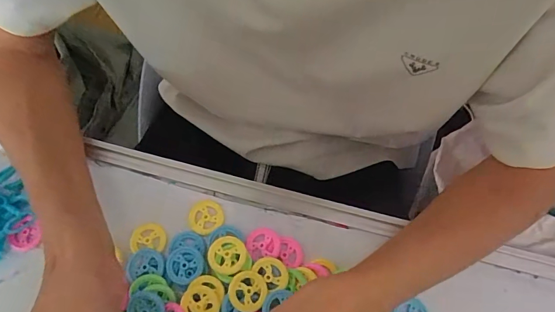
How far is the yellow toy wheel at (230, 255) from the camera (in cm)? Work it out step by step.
Opposite edges: (207, 255), (247, 255)
Real size: about 3.2 cm
Apparent size = 247 - 207 = 40 px
Focal length: about 390 px
Distance from the camera = focal length * real size / apparent size = 390 * 3.2 / 40 = 31.2 cm
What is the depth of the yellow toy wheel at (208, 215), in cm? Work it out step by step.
Opposite edges: (187, 217), (225, 217)
Real size: about 3.2 cm
Apparent size = 225 - 187 = 38 px
Distance from the camera = focal length * real size / apparent size = 390 * 3.2 / 38 = 32.8 cm
